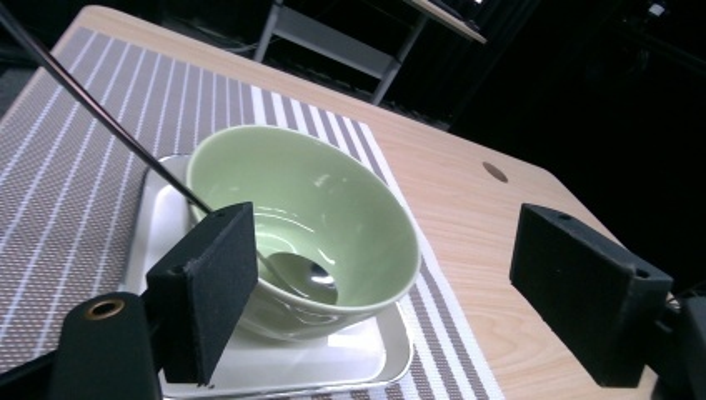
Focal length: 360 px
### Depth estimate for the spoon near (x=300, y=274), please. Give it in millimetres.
196mm

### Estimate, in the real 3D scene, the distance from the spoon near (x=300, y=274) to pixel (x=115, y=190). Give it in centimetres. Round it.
12cm

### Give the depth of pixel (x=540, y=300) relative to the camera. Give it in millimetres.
90mm

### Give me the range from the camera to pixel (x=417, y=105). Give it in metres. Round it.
2.71m

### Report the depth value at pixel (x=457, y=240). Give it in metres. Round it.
0.36m

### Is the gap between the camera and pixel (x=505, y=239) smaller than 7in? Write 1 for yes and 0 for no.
0

